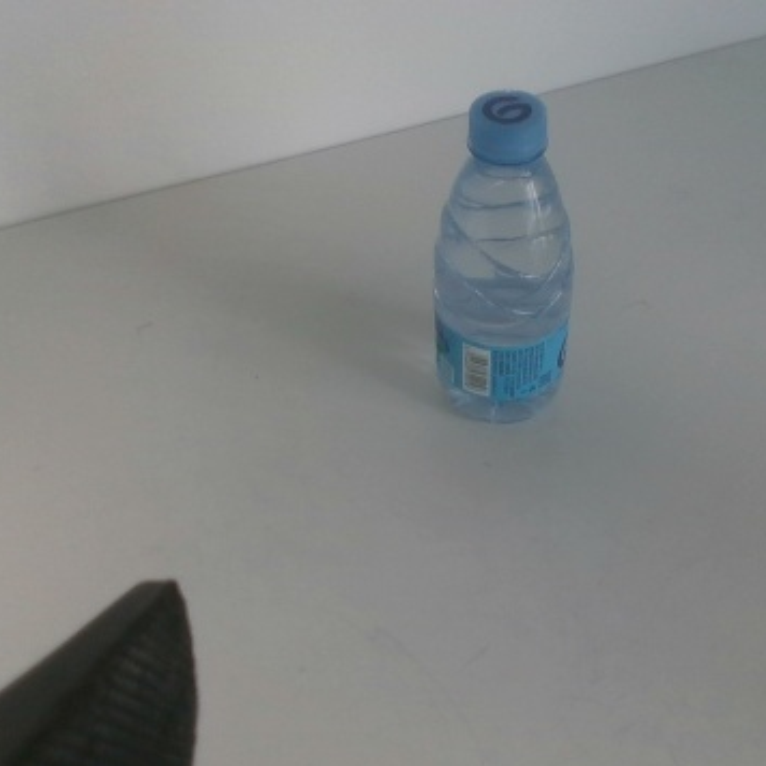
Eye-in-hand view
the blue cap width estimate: 3.0 centimetres.
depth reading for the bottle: 40.5 centimetres.
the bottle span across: 5.9 centimetres.
